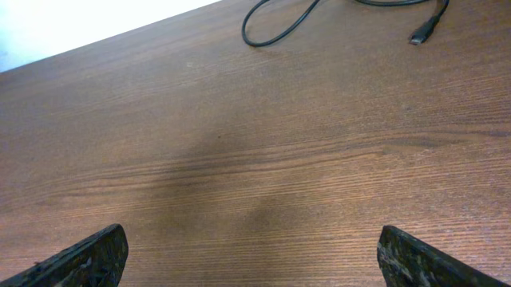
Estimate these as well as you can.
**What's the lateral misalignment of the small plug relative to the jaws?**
right 7.9 in

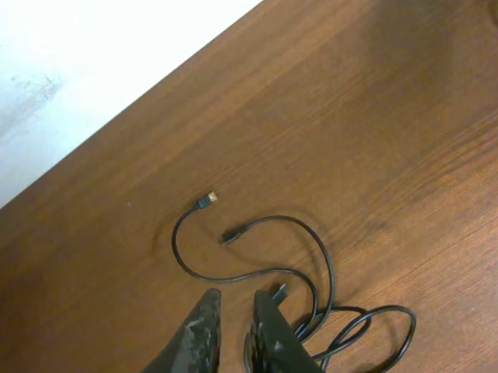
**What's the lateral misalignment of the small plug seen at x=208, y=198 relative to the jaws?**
left 2.1 in

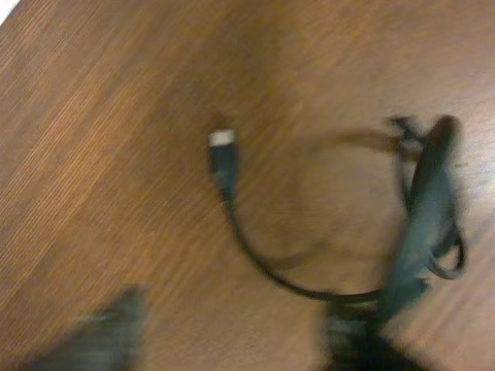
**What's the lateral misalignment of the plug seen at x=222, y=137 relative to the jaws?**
left 0.5 in

